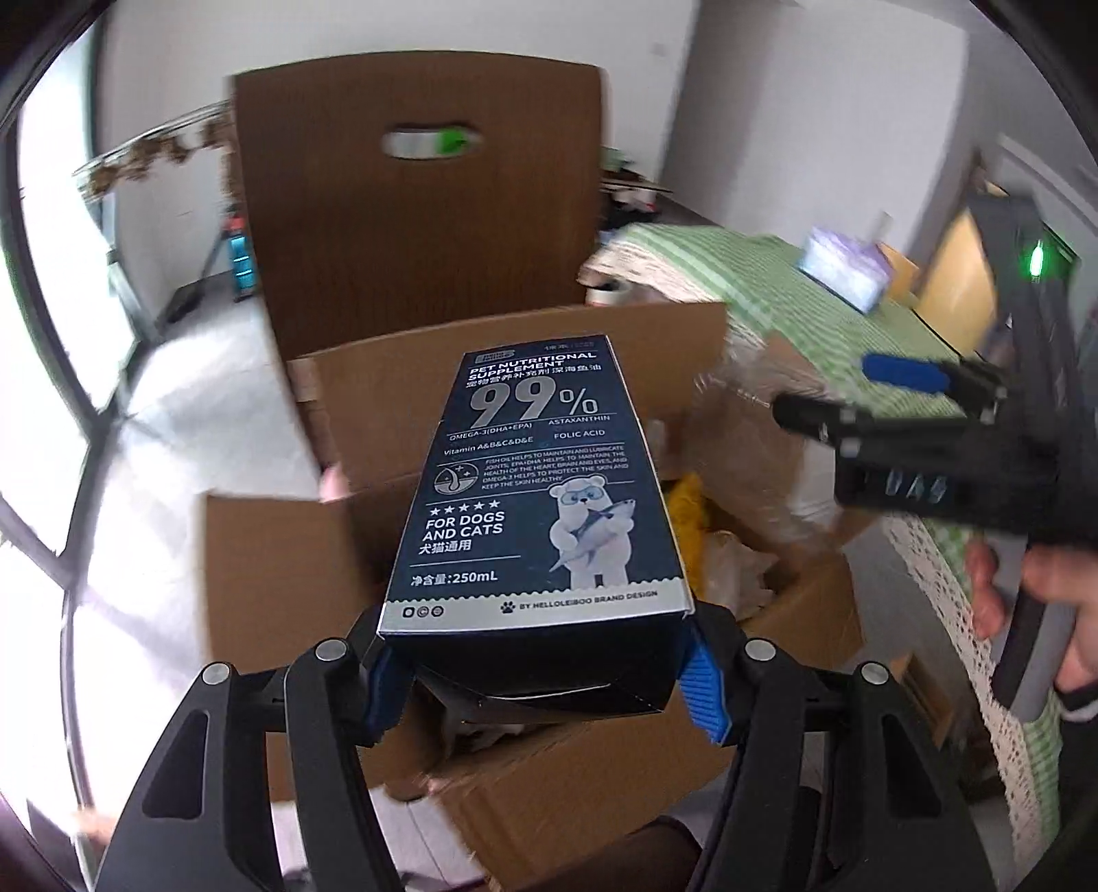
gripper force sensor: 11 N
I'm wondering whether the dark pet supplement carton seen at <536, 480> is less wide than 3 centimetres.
no

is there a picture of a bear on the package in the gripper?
yes, there's a white bear printed on it.

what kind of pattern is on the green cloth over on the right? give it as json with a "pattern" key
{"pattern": "green and white checks"}

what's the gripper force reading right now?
11 N

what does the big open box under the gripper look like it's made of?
brown corrugated cardboard

